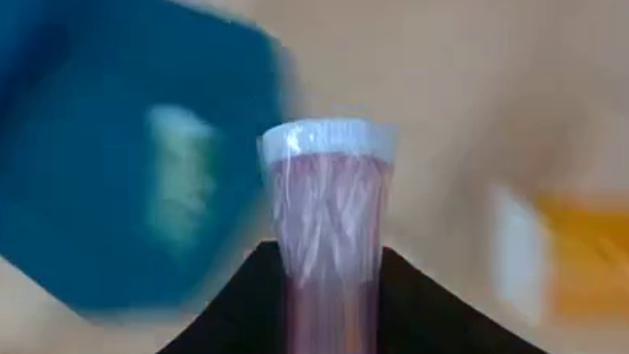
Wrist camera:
What's the distance from my viewpoint to the surface at (137, 42) in centimeters? Reply in plain English.
About 27.0 cm from the camera.
Locate a small purple medicine bottle and estimate the distance from the camera (centimeters).
(330, 276), 9.1 cm
Distance of the surface at (408, 168) from camera < 10 cm?
No.
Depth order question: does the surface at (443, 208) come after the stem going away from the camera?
I don't see a stem.
